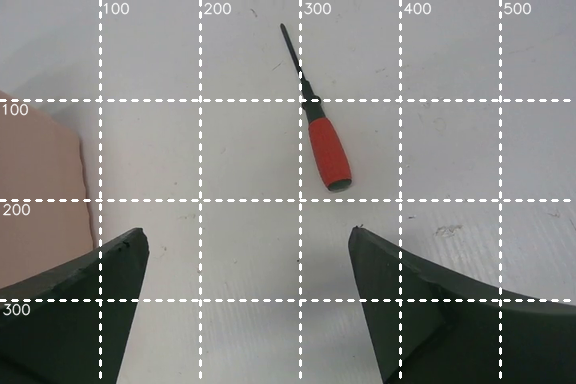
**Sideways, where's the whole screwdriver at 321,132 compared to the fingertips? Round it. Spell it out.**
right: five centimetres

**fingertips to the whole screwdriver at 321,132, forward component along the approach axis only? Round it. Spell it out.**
twelve centimetres

